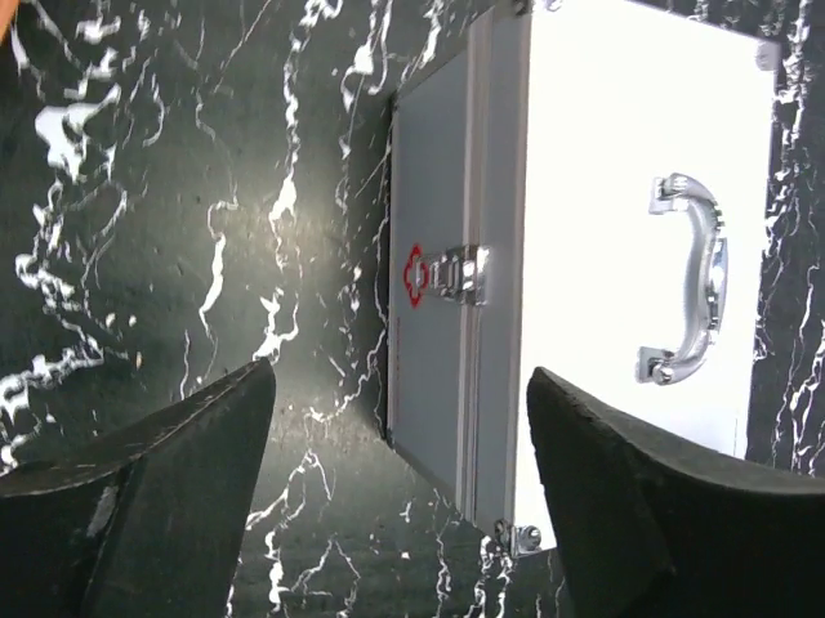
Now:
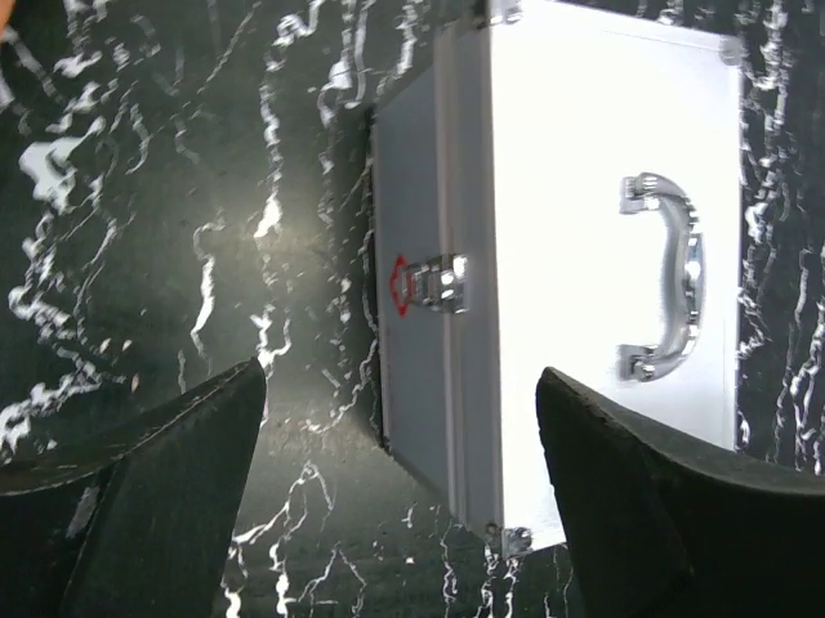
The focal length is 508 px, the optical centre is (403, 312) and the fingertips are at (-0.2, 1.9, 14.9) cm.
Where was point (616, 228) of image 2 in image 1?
[644, 229]
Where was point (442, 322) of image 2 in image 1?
[459, 314]
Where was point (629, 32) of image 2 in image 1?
[666, 29]
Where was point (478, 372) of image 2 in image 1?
[496, 367]
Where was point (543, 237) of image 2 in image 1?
[571, 233]
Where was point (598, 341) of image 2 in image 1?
[619, 343]
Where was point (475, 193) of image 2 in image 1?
[503, 184]
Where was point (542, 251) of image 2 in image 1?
[568, 247]
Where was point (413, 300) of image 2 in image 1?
[428, 291]
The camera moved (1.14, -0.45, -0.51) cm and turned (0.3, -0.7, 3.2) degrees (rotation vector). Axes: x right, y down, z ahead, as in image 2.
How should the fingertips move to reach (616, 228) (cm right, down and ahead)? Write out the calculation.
Same point in image 1: (644, 229)
Lens distortion: small
Corrected for the turn = (644, 229) rotated by (-0.3, 0.7, -3.2) degrees = (646, 218)
Parallax in x = 646 - 616 = 30 px
Pixels from centre = 646 - 403 = 243 px
Depth = (focal length × move right - pixels from centre × move ahead) / parallax = (508 × 1.14 - 243 × (-0.51)) / 30 = (579.12 - (-123.93)) / 30 = 703.05 / 30 = 23.4 cm
Right of the camera = (x - centre x) × depth / focal length = (616 - 403) × 23.4 / 508 = 9.8 cm
Down from the camera = (y - centre y) × depth / focal length = (228 - 312) × 23.4 / 508 = -3.9 cm
From the fingertips = (right, down, depth) - fingertips = (9.8, -3.9, 23.4) - (-0.2, 1.9, 14.9) = (10.0, -5.8, 8.5) cm
Would the fingertips close on that exact spot? no
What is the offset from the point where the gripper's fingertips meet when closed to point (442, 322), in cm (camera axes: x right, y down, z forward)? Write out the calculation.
Same point in image 1: (459, 314)
Lens distortion: small
Corrected for the turn = (459, 314) rotated by (-0.3, 0.7, -3.2) degrees = (465, 313)
Parallax in x = 465 - 442 = 23 px
Pixels from centre = 465 - 403 = 62 px
Depth = (focal length × move right - pixels from centre × move ahead) / parallax = (508 × 1.14 - 62 × (-0.51)) / 23 = (579.12 - (-31.62)) / 23 = 610.74 / 23 = 26.6 cm
Right of the camera = (x - centre x) × depth / focal length = (442 - 403) × 26.6 / 508 = 2.0 cm
Down from the camera = (y - centre y) × depth / focal length = (322 - 312) × 26.6 / 508 = 0.5 cm
From the fingertips = (right, down, depth) - fingertips = (2.0, 0.5, 26.6) - (-0.2, 1.9, 14.9) = (2.2, -1.4, 11.7) cm
Would the fingertips close on that exact spot? no
